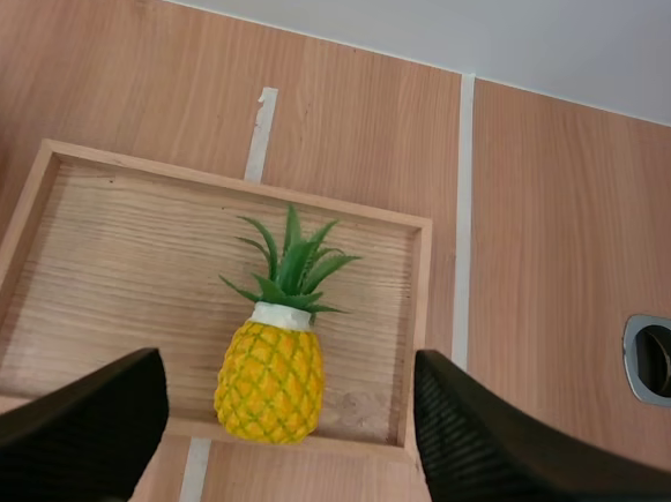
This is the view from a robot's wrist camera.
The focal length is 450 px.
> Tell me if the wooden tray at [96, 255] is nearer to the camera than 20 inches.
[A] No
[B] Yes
B
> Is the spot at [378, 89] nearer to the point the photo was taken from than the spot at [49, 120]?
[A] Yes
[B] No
B
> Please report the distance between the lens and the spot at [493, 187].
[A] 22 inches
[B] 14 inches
B
